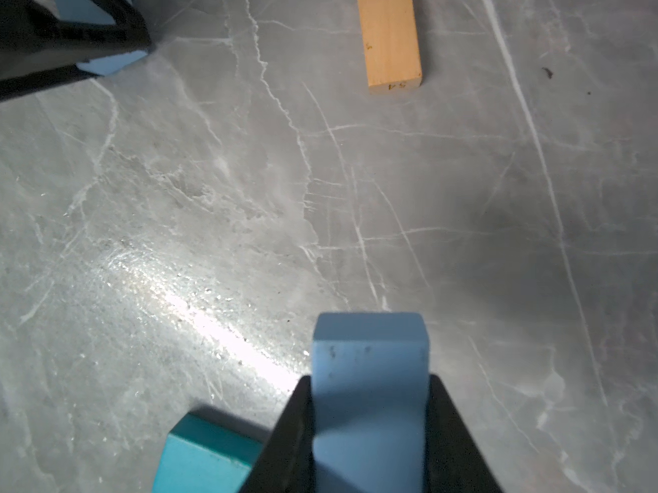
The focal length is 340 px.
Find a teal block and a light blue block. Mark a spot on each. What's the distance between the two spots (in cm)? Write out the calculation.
Teal block: at (209, 457), depth ~ 15.8 cm
Light blue block: at (369, 349), depth ~ 7.7 cm
Difference across the image ~ 10.6 cm
Depth difference = 15.8 - 7.7 = 8.1 cm
Total distance = sqrt(difference across the image**2 + depth difference**2) = sqrt(10.6**2 + 8.1**2) = 13.3 cm
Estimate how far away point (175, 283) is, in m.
0.172
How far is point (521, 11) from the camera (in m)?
0.163
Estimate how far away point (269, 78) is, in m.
0.169
